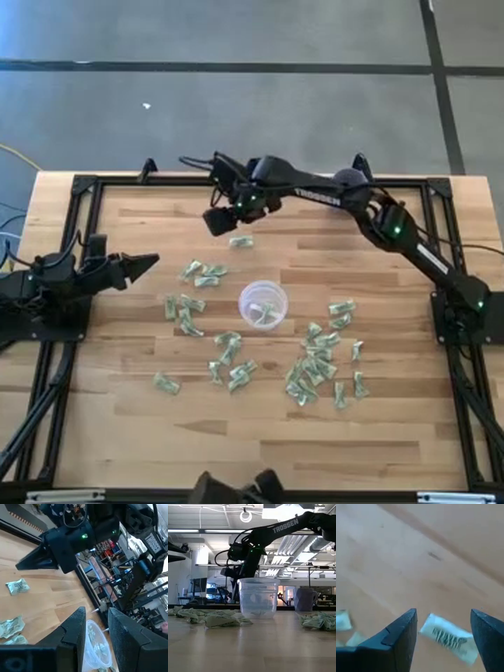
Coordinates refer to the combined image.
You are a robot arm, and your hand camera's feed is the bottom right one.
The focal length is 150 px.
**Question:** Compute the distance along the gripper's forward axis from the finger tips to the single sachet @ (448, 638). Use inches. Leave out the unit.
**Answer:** 1.0

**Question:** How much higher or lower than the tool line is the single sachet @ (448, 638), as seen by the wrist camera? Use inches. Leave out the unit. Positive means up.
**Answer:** -1.6

